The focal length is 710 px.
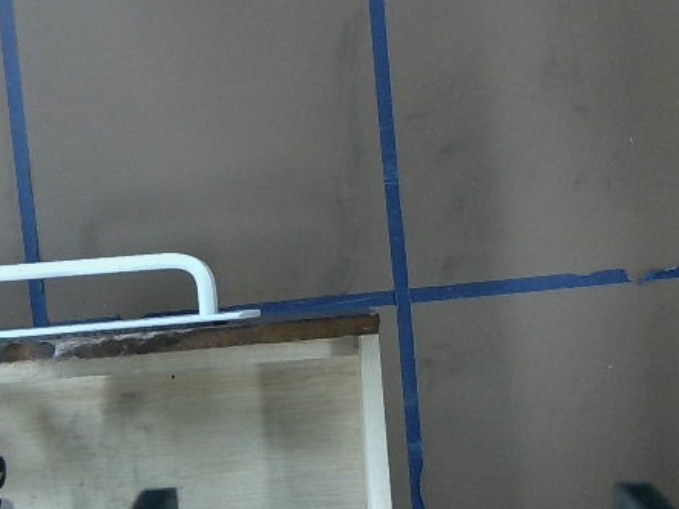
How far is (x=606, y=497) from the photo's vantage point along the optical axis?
1.631 ft

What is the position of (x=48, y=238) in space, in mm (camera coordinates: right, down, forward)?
(-195, -11, 476)

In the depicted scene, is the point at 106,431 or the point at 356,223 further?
the point at 356,223

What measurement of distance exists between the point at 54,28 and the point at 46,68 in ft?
0.09

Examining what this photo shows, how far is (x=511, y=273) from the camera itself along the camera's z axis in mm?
482

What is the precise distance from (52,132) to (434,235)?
0.865 ft

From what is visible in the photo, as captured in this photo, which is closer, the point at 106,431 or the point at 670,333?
the point at 106,431

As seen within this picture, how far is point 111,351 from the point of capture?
1.001ft

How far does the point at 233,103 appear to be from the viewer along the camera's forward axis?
18.47 inches

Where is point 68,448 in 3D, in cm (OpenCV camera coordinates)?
(-14.1, 10.1, 37.1)

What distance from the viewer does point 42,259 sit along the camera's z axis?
1.564 ft

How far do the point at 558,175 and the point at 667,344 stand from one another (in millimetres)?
139

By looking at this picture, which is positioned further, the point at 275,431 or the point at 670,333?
the point at 670,333

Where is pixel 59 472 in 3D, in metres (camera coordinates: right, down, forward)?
(-0.145, 0.113, 0.371)

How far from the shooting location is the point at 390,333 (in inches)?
19.06

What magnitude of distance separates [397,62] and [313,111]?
65 mm

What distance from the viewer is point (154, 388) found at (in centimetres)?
37.3

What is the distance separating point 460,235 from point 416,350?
8.4 centimetres

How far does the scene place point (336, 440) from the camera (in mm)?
372

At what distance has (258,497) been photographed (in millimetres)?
371

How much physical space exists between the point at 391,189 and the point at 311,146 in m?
0.06
